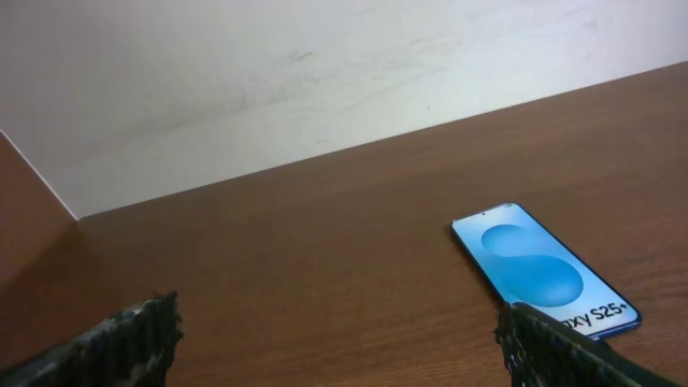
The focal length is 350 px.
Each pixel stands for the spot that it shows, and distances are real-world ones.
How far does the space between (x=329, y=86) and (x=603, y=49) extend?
0.441m

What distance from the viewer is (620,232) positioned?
0.985 feet

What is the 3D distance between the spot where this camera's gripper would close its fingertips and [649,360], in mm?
231

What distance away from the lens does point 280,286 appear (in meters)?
0.359

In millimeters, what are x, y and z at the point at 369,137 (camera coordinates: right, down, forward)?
(43, -101, 617)

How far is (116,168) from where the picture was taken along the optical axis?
635mm

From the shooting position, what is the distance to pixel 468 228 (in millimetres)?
346

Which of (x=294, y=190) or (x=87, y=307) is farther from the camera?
(x=294, y=190)

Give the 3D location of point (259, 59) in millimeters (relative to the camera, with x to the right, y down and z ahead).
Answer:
(-135, -212, 548)

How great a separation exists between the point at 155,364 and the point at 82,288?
48.1cm

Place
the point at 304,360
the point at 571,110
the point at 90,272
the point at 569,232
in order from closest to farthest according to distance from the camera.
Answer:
the point at 304,360, the point at 569,232, the point at 90,272, the point at 571,110

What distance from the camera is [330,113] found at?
1.948 feet

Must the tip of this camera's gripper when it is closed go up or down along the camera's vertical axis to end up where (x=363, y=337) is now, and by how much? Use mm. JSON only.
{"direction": "down", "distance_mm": 81}

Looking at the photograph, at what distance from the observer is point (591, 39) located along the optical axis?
54.2 centimetres

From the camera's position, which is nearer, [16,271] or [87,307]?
[87,307]

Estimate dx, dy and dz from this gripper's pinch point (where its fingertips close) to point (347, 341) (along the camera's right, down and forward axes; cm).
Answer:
(0.3, 8.5, 18.5)

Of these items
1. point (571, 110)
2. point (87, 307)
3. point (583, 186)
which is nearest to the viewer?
point (583, 186)

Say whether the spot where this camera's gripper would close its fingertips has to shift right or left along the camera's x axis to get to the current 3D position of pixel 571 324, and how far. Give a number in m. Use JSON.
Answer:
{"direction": "right", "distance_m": 0.156}

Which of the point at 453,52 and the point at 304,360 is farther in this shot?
the point at 453,52

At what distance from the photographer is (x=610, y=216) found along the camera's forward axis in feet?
1.046

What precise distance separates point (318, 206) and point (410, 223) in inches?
5.45

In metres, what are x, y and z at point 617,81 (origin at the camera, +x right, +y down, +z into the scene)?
(0.445, -0.185, 0.563)

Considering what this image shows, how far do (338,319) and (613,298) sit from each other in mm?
208

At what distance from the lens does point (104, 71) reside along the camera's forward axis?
0.552 m

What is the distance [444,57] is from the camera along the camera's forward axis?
55.1cm

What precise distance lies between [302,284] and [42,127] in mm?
574

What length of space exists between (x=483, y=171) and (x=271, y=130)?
1.161 ft
